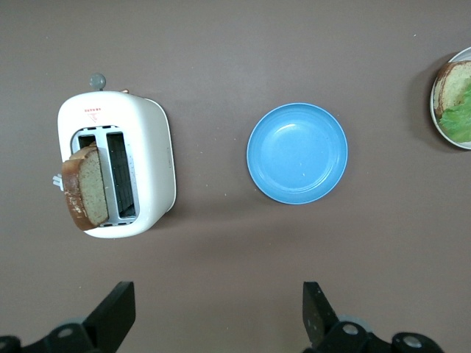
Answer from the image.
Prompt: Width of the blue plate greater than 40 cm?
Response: no

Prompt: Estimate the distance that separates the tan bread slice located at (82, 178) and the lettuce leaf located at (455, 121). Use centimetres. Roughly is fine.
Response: They're about 65 cm apart.

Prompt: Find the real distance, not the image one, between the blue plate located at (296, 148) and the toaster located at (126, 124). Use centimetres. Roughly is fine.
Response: 32 cm

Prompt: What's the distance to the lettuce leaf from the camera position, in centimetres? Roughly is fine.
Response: I'd estimate 54 cm.

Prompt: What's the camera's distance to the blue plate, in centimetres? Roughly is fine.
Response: Roughly 57 cm.

